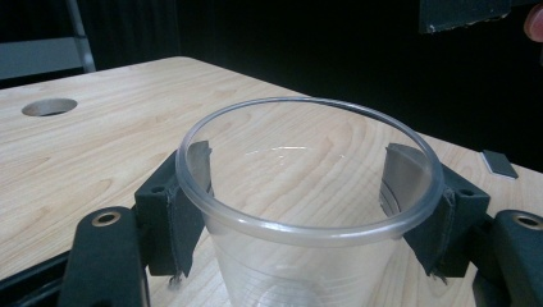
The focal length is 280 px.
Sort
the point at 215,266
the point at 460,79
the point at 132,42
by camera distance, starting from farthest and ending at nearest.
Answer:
the point at 132,42
the point at 460,79
the point at 215,266

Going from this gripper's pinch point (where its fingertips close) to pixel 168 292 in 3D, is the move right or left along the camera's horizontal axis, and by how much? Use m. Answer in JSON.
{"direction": "left", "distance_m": 0.063}

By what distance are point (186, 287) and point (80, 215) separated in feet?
0.30

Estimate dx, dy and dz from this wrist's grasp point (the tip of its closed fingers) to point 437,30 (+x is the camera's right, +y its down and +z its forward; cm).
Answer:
(6.6, -6.4, 1.3)

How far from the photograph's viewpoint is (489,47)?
51.8 centimetres

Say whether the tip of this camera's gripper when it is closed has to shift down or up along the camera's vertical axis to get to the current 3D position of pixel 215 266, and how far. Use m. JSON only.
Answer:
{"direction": "down", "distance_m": 0.057}

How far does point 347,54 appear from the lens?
0.78m

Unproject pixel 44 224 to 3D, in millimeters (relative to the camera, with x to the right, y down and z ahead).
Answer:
(-142, 44, 172)

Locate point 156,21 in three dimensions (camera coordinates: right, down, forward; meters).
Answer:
(-0.891, -1.034, 2.148)

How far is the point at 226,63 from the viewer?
53.54 inches

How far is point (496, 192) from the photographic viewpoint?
0.789ft

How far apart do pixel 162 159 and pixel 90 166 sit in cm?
5.5

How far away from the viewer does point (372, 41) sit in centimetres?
70.8

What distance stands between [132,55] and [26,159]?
2.19m

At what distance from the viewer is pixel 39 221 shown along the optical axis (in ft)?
0.57

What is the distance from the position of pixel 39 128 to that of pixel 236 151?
0.894 ft

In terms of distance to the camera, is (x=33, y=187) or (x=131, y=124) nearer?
(x=33, y=187)

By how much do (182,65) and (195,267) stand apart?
38.9 cm

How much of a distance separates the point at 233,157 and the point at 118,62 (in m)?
2.34

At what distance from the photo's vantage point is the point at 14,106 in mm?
297

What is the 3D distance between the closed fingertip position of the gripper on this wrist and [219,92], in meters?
0.29

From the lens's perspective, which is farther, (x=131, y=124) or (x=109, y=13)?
(x=109, y=13)

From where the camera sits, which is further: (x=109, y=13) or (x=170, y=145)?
(x=109, y=13)

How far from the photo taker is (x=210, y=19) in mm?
1333

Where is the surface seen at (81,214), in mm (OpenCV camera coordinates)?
(-125, 40, 182)

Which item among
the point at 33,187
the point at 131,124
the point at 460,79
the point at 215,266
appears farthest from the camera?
the point at 460,79

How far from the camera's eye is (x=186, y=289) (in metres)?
0.15
